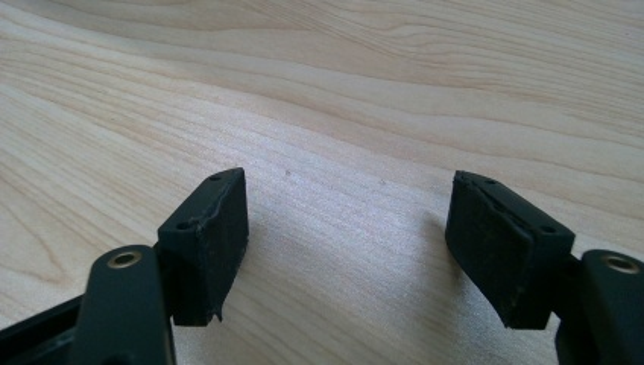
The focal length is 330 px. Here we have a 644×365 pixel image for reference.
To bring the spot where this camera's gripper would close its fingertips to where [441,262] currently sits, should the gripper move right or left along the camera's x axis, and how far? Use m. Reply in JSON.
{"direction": "right", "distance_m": 0.028}

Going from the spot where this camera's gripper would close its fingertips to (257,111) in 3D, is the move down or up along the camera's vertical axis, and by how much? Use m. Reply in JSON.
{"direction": "up", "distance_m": 0.034}

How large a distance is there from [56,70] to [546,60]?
0.699 feet

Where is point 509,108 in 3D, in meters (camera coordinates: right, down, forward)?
(0.076, -0.029, 0.132)

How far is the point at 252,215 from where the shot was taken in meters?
0.109

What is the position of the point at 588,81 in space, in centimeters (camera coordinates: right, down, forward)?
(11.4, -4.3, 14.0)

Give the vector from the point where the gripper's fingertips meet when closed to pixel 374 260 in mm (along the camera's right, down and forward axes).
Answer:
(7, 18, -11)

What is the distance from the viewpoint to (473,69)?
0.143m

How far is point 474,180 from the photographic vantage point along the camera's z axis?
8.4 centimetres

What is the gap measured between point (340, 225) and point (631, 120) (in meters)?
0.124

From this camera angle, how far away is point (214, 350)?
0.089 metres

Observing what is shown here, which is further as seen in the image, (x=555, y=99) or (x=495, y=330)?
(x=555, y=99)

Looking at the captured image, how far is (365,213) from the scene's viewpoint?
0.109 metres

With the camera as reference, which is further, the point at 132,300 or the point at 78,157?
the point at 78,157

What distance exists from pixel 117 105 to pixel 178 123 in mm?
28

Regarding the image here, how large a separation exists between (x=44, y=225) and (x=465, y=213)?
0.129 meters

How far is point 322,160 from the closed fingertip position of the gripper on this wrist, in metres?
0.018

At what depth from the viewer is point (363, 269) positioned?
10.0 cm

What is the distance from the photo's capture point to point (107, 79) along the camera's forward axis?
138mm

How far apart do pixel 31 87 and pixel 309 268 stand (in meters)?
0.137

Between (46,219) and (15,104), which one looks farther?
(15,104)

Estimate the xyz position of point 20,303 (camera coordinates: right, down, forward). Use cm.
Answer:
(-8.7, 3.5, 9.5)

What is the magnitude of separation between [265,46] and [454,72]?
0.276ft

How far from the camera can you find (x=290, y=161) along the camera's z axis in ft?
0.390

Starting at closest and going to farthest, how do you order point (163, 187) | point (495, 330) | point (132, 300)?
point (132, 300) → point (495, 330) → point (163, 187)

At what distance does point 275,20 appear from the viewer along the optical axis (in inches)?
6.17

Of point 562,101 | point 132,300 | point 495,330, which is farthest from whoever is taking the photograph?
point 562,101
